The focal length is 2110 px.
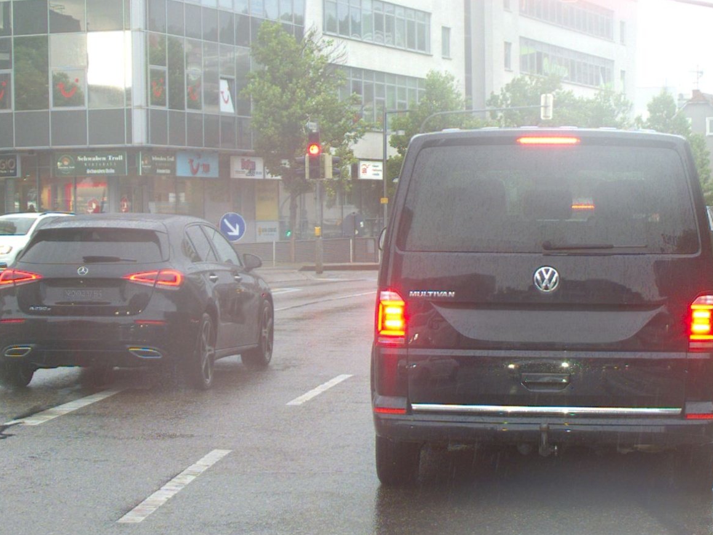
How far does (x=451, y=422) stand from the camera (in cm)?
1064

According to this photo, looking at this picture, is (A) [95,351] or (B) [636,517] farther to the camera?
(A) [95,351]

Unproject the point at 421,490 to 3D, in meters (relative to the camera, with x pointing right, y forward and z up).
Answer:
(0.33, 10.76, -1.13)

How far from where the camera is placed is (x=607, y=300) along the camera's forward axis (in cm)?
1062

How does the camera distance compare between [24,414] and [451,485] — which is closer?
[451,485]

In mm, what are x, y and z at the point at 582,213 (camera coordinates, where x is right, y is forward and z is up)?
(1148, 10662, 271)

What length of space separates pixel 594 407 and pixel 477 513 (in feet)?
2.61

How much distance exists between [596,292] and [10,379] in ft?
23.3

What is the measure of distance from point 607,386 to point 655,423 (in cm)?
31

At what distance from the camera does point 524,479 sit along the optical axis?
1066cm

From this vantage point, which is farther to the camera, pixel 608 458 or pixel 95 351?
pixel 95 351

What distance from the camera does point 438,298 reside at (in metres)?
10.7

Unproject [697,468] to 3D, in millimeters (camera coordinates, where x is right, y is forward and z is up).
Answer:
(1724, 10656, -1009)

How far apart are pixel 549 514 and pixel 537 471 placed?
8.9 inches

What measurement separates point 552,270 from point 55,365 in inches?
273

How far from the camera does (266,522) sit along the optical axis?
34.7 ft

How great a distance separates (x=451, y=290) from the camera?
1070 cm

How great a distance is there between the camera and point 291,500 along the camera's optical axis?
35.9ft

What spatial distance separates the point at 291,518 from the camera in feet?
35.2

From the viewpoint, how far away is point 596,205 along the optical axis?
10.7 meters

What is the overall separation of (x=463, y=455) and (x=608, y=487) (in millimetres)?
741
